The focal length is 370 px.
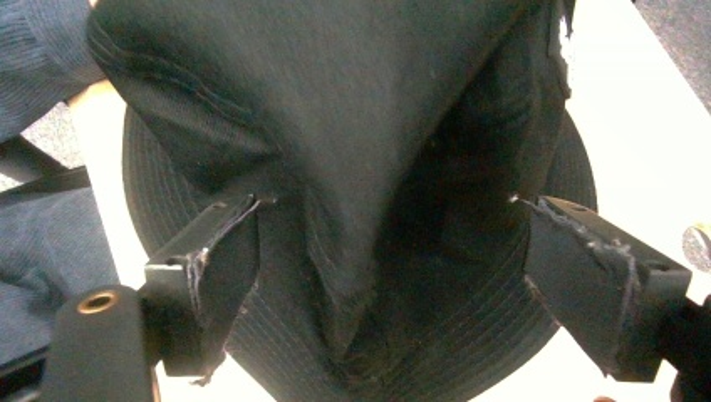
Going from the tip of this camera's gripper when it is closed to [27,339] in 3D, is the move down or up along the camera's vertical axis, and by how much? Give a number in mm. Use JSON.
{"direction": "down", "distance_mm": 115}

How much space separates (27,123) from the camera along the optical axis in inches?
13.19

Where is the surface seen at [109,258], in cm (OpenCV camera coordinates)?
(-24.8, 5.9, 36.6)

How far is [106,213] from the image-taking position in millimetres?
339

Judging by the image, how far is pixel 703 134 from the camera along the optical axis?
0.386 meters

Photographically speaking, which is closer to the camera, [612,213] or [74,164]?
[612,213]

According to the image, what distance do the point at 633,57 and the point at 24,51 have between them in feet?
1.952

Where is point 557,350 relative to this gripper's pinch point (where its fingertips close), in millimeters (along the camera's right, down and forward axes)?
(175, 130, 215)

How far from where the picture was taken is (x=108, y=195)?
0.343 metres

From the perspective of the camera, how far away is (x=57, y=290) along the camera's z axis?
0.361m

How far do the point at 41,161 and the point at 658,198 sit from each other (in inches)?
30.43

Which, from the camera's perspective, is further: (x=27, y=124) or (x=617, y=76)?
(x=617, y=76)

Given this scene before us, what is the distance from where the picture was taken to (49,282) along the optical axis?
1.189ft

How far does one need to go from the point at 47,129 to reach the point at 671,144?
1.319 metres

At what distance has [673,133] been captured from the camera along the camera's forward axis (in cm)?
38.8

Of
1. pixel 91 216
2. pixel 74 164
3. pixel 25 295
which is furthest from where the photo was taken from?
pixel 74 164

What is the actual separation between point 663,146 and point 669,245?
0.347 ft

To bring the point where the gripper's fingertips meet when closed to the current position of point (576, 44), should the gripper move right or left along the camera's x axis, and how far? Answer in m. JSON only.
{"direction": "right", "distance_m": 0.241}

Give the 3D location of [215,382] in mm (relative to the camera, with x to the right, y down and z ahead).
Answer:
(-119, 156, 311)

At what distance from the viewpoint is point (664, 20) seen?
3.742 feet

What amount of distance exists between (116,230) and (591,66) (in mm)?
521

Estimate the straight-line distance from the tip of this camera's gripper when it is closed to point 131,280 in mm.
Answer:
308

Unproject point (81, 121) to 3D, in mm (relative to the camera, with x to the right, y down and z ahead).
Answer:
(-270, -78, 357)

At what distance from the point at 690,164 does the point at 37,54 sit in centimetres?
62.4

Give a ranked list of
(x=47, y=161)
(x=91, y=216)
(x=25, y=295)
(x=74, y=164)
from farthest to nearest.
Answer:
(x=74, y=164), (x=47, y=161), (x=91, y=216), (x=25, y=295)

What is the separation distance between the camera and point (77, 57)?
0.313 metres

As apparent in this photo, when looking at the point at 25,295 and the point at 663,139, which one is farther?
the point at 663,139
